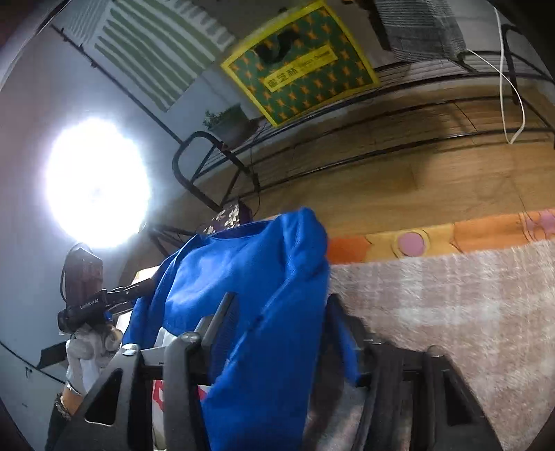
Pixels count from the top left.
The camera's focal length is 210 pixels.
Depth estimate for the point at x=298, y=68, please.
39.8 centimetres
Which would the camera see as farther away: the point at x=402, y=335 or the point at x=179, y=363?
The point at x=402, y=335
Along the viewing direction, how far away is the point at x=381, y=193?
52.7 centimetres
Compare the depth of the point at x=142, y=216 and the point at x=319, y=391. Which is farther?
The point at x=142, y=216
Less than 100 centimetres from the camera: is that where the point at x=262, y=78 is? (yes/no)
Yes
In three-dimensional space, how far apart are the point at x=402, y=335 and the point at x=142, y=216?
55.9 centimetres
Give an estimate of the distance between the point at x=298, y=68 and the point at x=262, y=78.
10.2 centimetres
